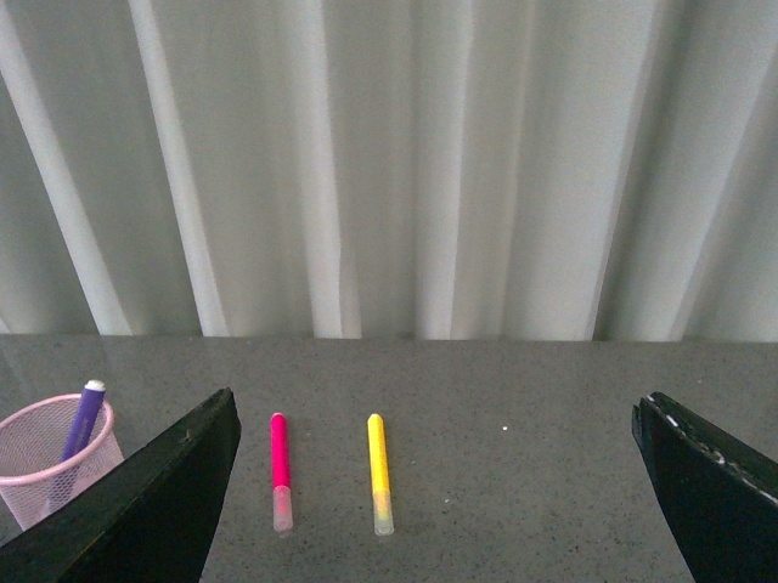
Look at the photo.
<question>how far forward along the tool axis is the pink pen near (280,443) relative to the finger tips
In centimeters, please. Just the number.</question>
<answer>25.8</answer>
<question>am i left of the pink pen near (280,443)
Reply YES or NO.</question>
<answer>NO</answer>
